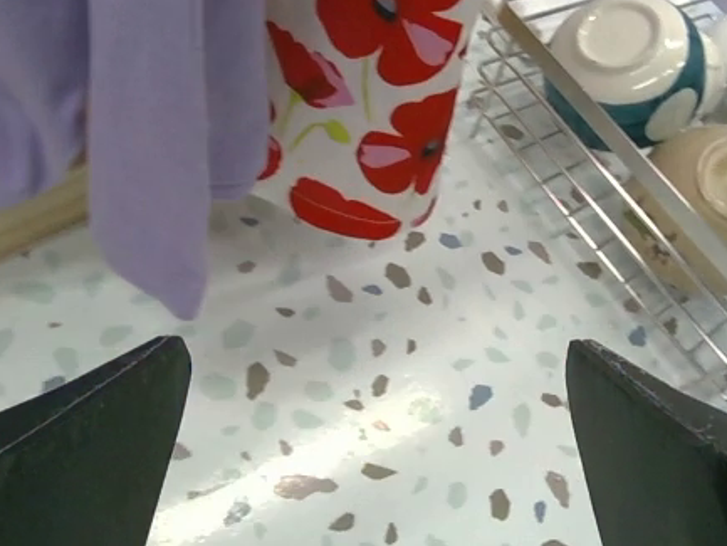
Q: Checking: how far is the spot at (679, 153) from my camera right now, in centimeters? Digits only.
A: 40.0
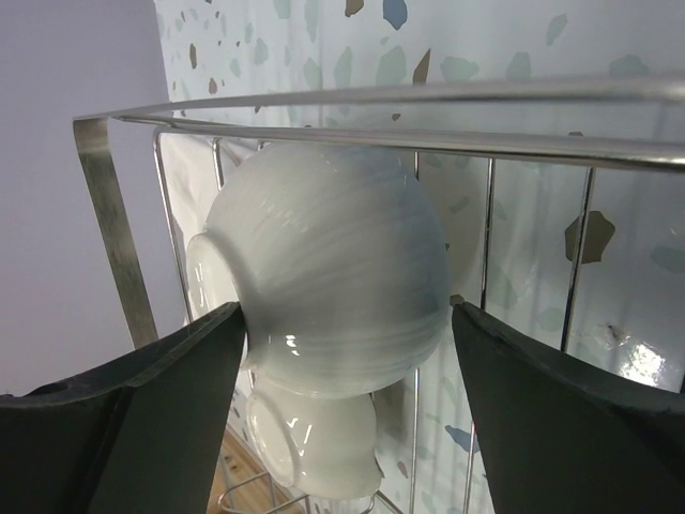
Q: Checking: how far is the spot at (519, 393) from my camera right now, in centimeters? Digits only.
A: 9.2
